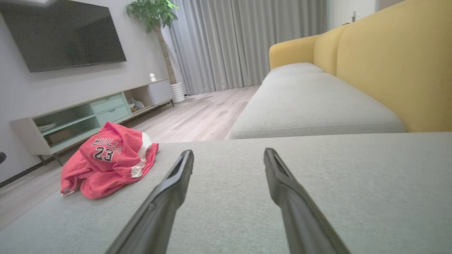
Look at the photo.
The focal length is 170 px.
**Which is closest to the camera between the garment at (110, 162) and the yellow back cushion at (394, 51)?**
the garment

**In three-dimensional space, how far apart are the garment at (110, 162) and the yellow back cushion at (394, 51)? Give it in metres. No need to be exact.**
0.92 m

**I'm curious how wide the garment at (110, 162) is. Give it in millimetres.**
123 mm

